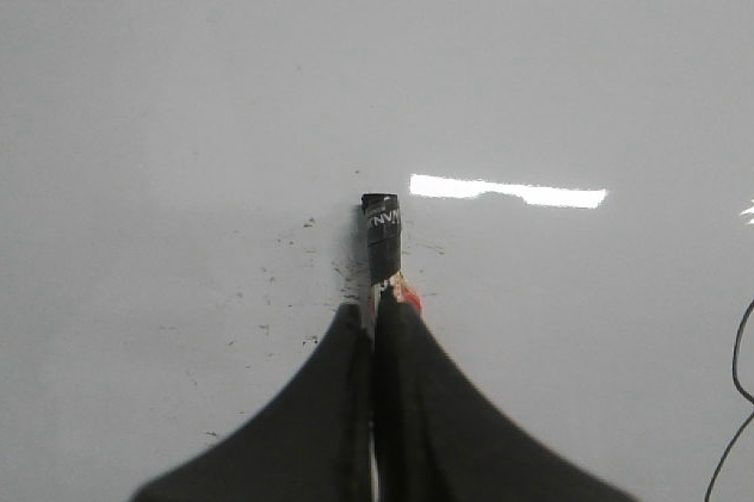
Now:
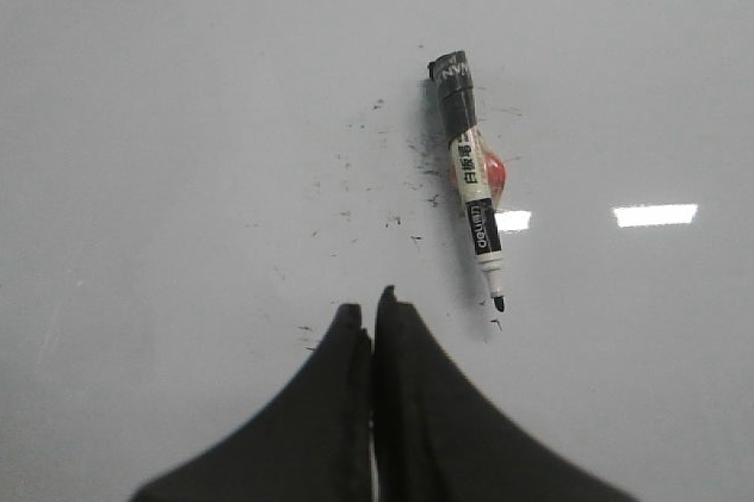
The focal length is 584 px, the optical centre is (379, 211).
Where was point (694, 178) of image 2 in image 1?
[586, 333]
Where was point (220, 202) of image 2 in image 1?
[137, 300]
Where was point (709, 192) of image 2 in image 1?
[596, 347]
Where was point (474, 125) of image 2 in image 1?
[397, 271]
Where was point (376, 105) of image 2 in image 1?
[307, 223]
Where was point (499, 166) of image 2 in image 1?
[416, 306]
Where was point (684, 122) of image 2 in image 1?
[585, 280]
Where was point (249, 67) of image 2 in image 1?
[181, 166]
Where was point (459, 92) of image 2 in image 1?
[388, 240]
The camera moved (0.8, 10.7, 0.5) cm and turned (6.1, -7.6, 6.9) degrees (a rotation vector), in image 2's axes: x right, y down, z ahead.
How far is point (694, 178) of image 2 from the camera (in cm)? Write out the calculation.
Match in image 1: (586, 333)
Lens distortion: small
Without the rotation = (586, 333) rotated by (-6.1, 7.6, -6.9) degrees = (704, 376)
Disparity in y = 376 - 178 = 198 px
Pixels from centre = 376 - 211 = 165 px
Depth = (focal length * move down - pixels from centre * move ahead) / disparity = (584 * 10.7 - 165 * 0.5) / 198 = (6248.8 - 82.5) / 198 = 6166.3 / 198 = 31.1 cm
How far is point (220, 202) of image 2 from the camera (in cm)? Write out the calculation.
Match in image 1: (137, 300)
Lens distortion: small
Without the rotation = (137, 300) rotated by (-6.1, 7.6, -6.9) degrees = (234, 383)
Disparity in y = 383 - 202 = 181 px
Pixels from centre = 383 - 211 = 172 px
Depth = (focal length * move down - pixels from centre * move ahead) / disparity = (584 * 10.7 - 172 * 0.5) / 181 = (6248.8 - 86) / 181 = 6162.8 / 181 = 34.0 cm
